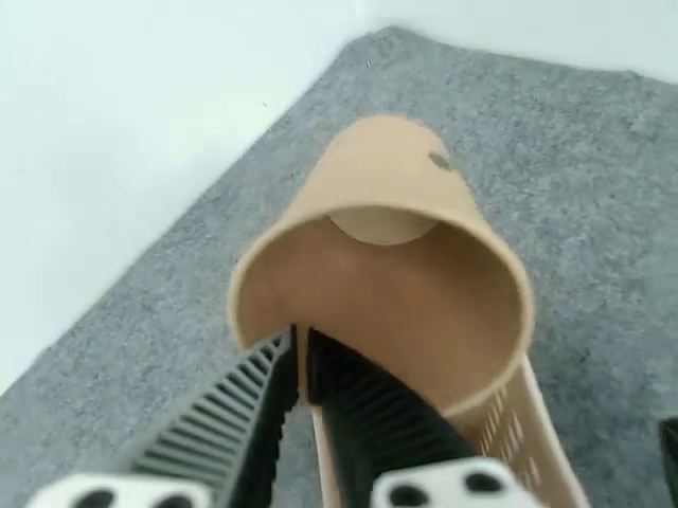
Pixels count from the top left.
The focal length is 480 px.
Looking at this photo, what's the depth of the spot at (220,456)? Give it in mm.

84 mm

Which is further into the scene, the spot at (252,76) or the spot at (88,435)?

the spot at (252,76)

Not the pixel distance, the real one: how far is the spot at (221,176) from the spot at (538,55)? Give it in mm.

353 mm

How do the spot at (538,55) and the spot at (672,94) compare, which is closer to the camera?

the spot at (672,94)

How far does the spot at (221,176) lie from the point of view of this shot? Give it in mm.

489 mm

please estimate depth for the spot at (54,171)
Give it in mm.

365 mm

